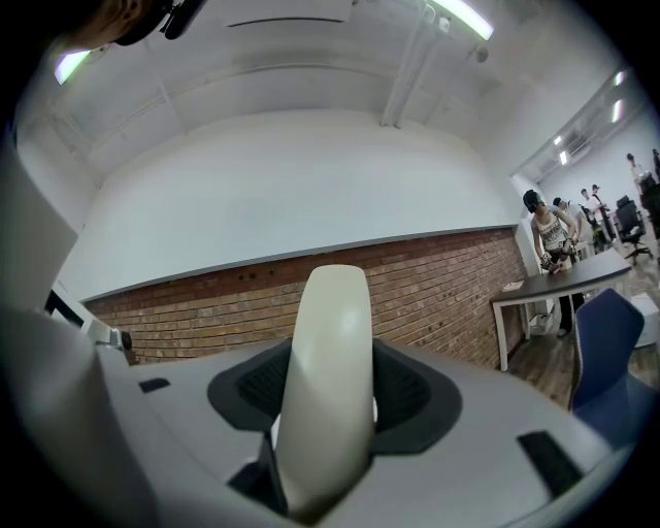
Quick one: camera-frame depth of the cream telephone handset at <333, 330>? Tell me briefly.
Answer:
Close to 100 mm.
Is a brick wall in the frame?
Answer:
yes
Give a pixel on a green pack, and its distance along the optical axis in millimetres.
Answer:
This image doesn't seem to have a green pack in it.
